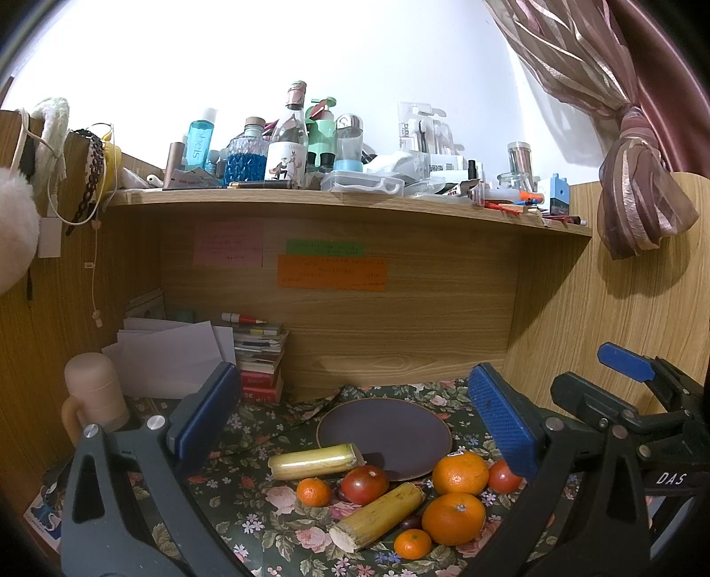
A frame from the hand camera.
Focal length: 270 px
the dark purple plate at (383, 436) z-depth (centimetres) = 36.4
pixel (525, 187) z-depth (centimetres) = 39.5
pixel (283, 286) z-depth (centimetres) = 50.1
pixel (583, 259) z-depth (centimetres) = 35.0
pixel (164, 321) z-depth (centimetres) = 36.0
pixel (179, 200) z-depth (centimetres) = 25.7
